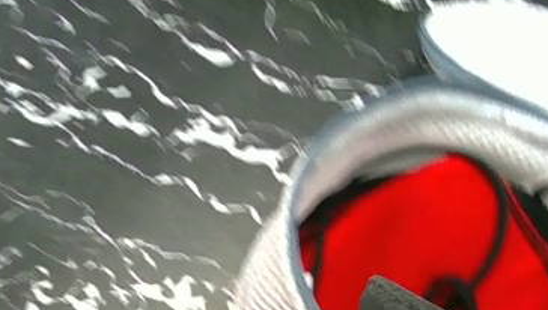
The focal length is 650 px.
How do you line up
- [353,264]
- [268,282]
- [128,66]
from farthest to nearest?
1. [128,66]
2. [353,264]
3. [268,282]

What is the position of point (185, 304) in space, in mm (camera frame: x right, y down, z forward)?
(-47, 80, 340)

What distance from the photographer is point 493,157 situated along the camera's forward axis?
0.300m

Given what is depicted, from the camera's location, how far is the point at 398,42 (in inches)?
17.01

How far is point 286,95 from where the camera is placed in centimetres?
40.8

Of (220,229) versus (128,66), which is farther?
(128,66)

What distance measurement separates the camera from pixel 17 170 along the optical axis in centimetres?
37.0

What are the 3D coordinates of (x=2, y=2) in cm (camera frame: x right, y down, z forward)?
(-18.4, -10.4, 42.9)

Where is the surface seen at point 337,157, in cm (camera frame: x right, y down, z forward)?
(2.5, 0.1, 27.4)

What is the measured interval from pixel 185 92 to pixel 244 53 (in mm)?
47

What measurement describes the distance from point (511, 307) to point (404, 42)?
20.0 cm

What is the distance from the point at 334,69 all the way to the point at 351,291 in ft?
0.590

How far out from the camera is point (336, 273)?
0.278m

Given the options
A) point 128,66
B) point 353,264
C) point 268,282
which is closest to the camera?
point 268,282

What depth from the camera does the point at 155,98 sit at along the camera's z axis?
40.1cm

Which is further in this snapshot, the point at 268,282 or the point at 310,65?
the point at 310,65

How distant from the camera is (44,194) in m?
0.364

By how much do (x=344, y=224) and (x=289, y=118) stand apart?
0.127 meters

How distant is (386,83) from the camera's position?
417 mm

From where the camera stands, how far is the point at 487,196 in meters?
0.296

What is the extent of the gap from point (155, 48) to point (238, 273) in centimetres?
15.9

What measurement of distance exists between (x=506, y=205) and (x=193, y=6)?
0.240m

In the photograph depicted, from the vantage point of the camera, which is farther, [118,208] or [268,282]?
[118,208]
